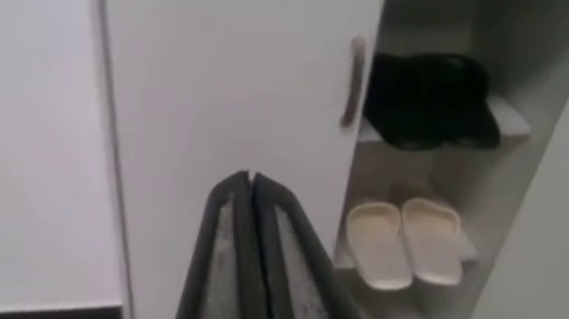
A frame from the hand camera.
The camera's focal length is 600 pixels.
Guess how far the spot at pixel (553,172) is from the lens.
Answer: It's about 70.4cm away.
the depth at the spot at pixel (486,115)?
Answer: Close to 74.4cm.
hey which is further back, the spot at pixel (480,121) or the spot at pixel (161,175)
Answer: The spot at pixel (480,121) is further.
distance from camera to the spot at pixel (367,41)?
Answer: It's roughly 55.8cm from the lens.
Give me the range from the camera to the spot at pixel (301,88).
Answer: The spot at pixel (301,88) sits about 57.0cm away.
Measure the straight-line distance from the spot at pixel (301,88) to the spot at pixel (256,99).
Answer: Estimated: 4.3cm.
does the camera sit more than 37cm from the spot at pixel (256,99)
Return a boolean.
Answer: True
